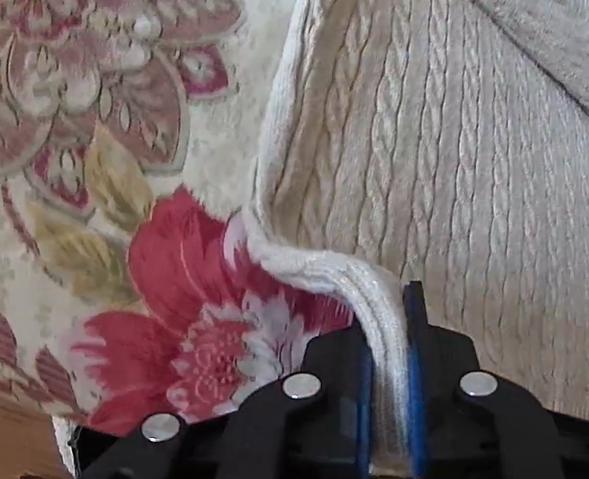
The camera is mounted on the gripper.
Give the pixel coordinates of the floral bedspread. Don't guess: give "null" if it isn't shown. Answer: x=20, y=34
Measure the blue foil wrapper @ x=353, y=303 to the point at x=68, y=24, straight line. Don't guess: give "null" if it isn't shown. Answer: null
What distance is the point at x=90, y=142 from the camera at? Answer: ~13.3 centimetres
